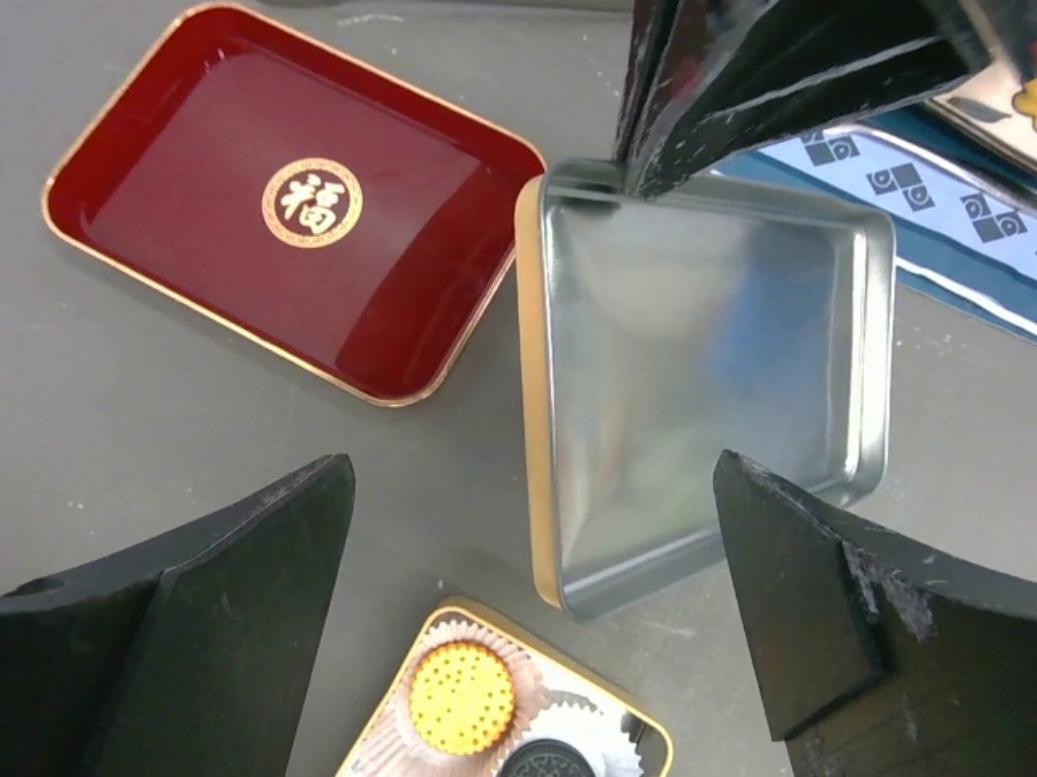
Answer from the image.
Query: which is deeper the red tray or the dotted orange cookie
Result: The red tray
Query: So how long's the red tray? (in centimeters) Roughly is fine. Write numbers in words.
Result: Twenty-four centimetres
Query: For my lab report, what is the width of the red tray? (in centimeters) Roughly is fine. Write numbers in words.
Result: Seventeen centimetres
